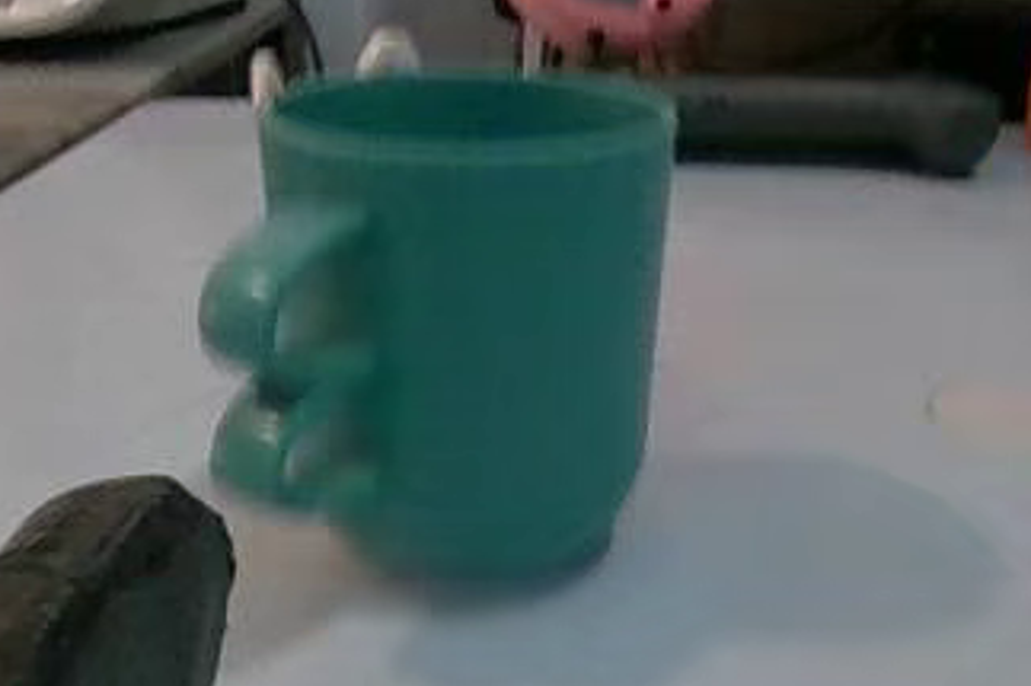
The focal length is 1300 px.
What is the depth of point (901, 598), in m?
0.281
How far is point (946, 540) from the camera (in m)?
0.302
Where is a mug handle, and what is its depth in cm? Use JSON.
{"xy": [301, 240], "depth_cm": 21.8}
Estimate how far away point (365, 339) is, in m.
0.230
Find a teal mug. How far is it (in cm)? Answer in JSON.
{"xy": [438, 304], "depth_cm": 22.8}
